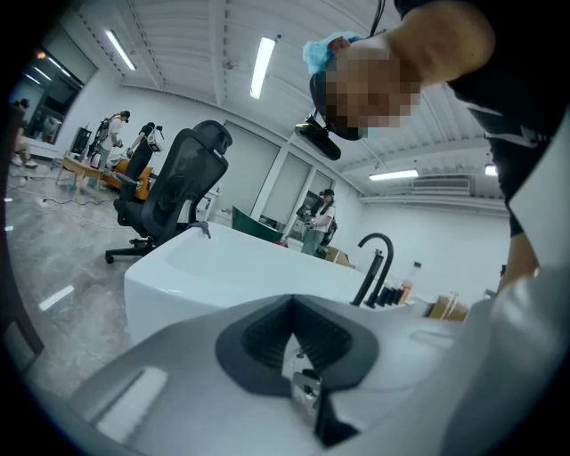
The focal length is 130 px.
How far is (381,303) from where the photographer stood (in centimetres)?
45.5

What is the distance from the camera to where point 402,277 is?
2.507 meters

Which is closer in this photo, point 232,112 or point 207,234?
point 207,234

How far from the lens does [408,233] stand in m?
2.703

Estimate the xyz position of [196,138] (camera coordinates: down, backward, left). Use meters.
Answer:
(-0.478, -0.550, 0.487)

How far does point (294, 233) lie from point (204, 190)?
3.109 m

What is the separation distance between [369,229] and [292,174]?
9.457 ft

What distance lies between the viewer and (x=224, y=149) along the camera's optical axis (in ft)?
2.472

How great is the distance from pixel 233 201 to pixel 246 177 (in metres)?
0.660

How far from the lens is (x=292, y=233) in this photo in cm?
380.9

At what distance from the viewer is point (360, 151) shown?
2.588m

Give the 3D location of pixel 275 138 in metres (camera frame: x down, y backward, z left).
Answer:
(-2.309, -3.053, 0.318)

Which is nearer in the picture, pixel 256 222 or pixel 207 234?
pixel 207 234

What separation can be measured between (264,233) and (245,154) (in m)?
2.022

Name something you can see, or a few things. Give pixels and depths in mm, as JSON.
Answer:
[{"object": "black faucet", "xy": [375, 262], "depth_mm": 373}, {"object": "office chair", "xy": [173, 191], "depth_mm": 633}]

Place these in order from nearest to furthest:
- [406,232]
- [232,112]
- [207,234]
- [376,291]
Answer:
[376,291] → [207,234] → [232,112] → [406,232]

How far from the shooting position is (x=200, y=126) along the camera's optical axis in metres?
0.574

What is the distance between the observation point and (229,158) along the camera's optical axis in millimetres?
2844
